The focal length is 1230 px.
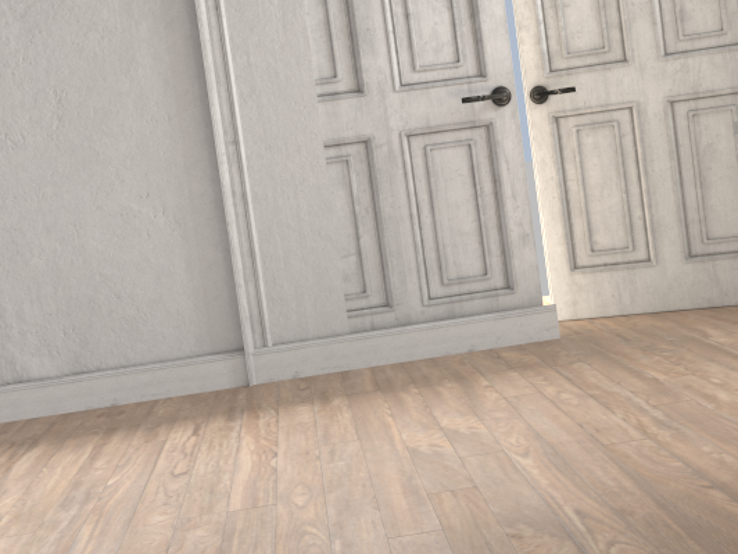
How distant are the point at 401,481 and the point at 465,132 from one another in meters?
2.10

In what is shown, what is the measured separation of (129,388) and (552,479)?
232 centimetres

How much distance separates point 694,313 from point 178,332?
2.10m

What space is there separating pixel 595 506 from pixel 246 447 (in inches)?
54.1

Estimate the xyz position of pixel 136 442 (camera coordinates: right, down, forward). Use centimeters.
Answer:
(-75, 53, 405)

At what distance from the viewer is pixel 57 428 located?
4497 millimetres

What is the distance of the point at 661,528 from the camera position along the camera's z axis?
2446 millimetres

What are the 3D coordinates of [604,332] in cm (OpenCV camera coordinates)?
(94, 22, 489)

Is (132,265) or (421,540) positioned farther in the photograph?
(132,265)

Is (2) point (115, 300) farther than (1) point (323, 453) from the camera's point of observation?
Yes

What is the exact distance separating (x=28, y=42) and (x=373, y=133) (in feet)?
4.43

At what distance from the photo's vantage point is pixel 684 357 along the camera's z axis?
4144 millimetres

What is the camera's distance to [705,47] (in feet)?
16.4

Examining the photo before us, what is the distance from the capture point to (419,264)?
4.88 m

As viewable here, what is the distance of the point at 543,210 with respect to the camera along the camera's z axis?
530cm

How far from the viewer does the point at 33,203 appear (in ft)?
15.6

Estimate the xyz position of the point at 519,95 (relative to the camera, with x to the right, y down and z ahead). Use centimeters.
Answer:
(560, -676, 4528)

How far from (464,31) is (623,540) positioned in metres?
2.85

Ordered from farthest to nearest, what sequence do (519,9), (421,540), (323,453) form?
(519,9) > (323,453) > (421,540)

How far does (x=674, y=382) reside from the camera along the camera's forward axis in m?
3.77

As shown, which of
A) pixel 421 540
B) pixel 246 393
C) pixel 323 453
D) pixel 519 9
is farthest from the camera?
pixel 519 9

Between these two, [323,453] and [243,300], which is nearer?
[323,453]

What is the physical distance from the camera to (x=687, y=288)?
5.14 m
